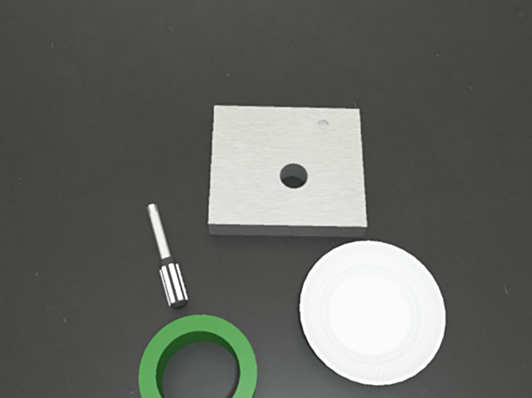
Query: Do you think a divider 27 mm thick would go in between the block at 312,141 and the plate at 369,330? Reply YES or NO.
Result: NO.
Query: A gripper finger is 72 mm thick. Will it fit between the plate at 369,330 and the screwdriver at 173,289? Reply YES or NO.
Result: YES.
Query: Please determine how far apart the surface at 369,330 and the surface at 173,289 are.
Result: 201 mm.
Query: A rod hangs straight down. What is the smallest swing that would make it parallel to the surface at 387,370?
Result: 52°.
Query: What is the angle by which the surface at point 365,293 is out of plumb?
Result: 90°.
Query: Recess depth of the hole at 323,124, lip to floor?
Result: 4 mm.
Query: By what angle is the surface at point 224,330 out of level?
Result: 0°.
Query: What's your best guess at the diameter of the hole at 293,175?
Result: 31 mm.
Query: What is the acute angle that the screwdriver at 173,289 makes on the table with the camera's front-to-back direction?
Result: 22°.
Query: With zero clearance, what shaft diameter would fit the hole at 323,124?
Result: 12 mm.
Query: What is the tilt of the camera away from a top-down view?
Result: 24°.
